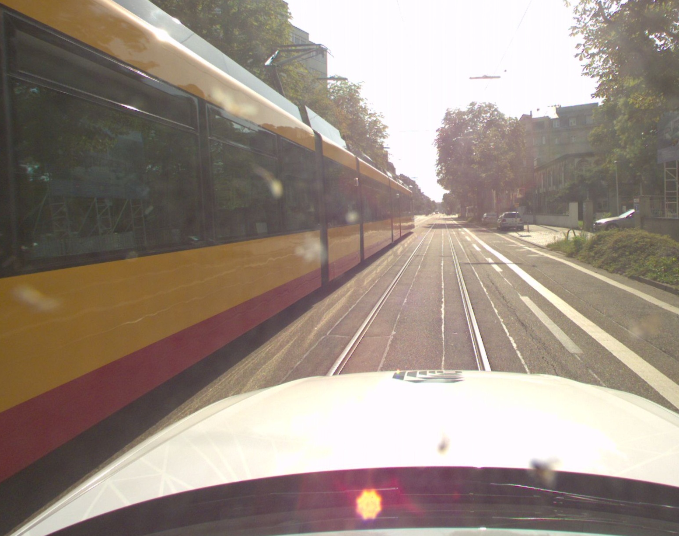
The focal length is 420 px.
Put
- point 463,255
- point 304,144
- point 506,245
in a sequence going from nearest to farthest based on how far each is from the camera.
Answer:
point 304,144 → point 463,255 → point 506,245

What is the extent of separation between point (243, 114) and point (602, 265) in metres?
10.1

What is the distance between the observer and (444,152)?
50.8m

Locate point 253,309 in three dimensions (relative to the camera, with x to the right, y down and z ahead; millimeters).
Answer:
(-897, 423, 5020)

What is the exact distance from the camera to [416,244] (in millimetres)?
18917

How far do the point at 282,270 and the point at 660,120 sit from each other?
8.78 metres

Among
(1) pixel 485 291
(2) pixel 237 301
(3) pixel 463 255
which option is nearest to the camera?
(2) pixel 237 301

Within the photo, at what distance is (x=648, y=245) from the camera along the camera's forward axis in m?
9.55

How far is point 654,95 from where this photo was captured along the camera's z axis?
25.2 feet

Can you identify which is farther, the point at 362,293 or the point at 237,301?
the point at 362,293

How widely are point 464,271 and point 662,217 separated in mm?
12024

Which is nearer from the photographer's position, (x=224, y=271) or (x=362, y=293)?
(x=224, y=271)

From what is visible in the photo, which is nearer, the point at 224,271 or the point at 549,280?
the point at 224,271

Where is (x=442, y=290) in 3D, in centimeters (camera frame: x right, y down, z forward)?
(199, 44, 806)

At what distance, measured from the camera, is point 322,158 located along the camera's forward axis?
784cm

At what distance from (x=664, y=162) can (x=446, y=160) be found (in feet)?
119

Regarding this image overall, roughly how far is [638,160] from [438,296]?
1085 inches

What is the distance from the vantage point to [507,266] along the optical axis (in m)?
10.7

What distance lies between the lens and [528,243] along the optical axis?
764 inches

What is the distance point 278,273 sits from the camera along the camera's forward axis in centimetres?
568

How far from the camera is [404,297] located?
7440 mm

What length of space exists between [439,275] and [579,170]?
4486 cm

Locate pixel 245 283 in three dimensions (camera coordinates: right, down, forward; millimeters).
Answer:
(-939, 135, 4768)
